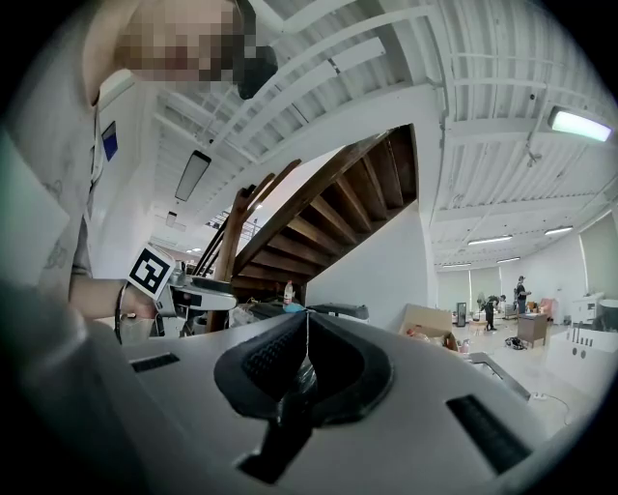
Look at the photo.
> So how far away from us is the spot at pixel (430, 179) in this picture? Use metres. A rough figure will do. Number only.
1.18
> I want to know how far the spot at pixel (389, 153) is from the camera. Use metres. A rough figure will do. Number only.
1.05
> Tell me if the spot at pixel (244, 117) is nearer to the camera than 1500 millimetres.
yes
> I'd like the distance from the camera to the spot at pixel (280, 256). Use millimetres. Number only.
1763
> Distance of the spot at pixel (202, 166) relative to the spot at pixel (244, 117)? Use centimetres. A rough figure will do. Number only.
71
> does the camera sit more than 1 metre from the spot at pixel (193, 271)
yes
